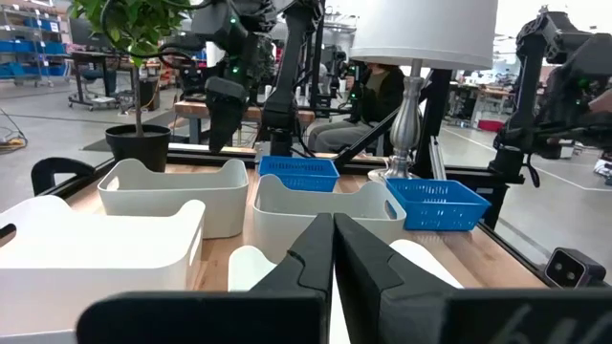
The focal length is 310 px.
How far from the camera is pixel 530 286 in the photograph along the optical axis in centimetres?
40.8

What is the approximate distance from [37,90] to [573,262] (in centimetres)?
671.7

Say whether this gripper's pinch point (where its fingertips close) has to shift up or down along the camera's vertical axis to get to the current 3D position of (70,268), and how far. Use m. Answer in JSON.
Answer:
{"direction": "down", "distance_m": 0.063}

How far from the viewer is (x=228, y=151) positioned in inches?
32.64

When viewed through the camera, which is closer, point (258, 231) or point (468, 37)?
point (258, 231)

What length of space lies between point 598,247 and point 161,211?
9.394 ft

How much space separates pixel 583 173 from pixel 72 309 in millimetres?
5146

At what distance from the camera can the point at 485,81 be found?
4.259 metres

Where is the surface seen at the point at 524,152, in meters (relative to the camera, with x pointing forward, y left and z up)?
(0.800, -0.564, 0.057)

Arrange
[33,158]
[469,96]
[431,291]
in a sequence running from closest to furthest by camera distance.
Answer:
[431,291] < [33,158] < [469,96]

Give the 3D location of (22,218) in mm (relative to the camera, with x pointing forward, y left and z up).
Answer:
(330, 308, -48)

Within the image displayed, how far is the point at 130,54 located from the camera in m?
0.562

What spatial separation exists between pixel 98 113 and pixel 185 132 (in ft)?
10.691

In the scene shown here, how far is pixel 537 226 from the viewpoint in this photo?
2408mm

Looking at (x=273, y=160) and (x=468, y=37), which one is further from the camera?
(x=273, y=160)

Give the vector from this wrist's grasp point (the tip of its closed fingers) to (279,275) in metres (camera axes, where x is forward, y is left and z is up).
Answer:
(-0.047, 0.016, -0.001)

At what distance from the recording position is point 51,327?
28.8cm

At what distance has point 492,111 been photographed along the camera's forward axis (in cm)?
425.7

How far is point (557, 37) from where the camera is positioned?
2.189ft

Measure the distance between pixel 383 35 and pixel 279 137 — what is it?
34.0 centimetres

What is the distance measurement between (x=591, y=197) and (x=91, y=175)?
4.109 m

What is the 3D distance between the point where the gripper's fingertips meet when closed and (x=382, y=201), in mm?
420

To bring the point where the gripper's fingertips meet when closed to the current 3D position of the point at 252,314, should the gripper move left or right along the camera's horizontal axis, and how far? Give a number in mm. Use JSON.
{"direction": "left", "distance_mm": 16}

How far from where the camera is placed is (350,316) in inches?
3.24

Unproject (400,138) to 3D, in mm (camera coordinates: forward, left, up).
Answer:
(631, -187, 74)

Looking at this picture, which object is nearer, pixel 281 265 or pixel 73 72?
pixel 281 265

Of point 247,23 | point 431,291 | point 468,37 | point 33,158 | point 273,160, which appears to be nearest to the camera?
point 431,291
